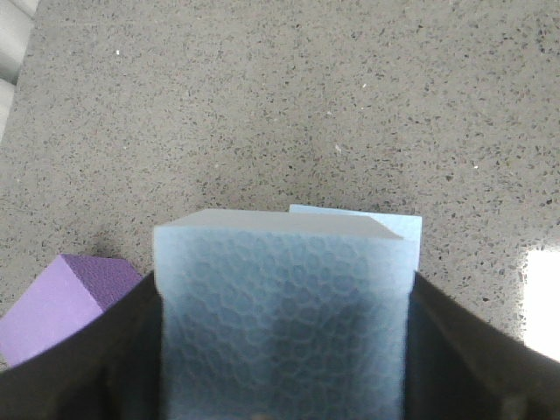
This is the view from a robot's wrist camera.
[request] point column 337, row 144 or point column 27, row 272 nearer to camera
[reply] Point column 337, row 144 is nearer the lens.
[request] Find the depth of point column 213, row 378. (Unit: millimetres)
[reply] 95mm from the camera.
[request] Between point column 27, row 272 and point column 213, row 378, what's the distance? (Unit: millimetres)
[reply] I get 274mm.
